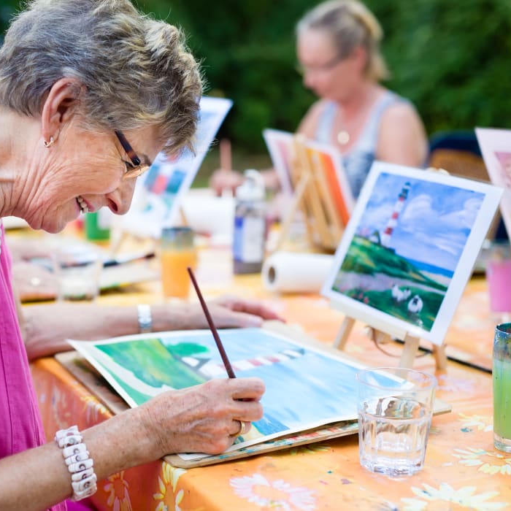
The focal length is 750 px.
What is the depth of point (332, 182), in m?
2.473
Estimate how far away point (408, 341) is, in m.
1.479
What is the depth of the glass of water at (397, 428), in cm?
106.1
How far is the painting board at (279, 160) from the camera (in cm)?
281.6
